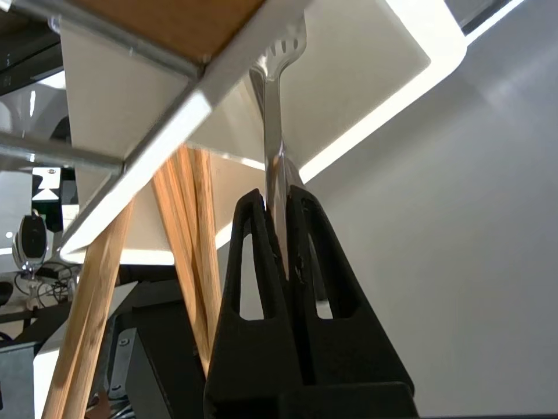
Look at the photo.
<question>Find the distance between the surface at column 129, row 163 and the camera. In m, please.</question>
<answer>Maybe 0.13 m.</answer>
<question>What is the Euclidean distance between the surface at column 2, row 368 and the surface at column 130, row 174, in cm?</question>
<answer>It's about 32 cm.</answer>
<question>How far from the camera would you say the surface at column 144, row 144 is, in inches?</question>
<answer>It's about 5 in away.</answer>
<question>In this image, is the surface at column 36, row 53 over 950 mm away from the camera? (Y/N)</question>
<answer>N</answer>
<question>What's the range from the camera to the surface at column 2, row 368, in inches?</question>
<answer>I'd say 13 in.</answer>
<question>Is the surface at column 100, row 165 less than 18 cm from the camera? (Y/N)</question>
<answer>Y</answer>
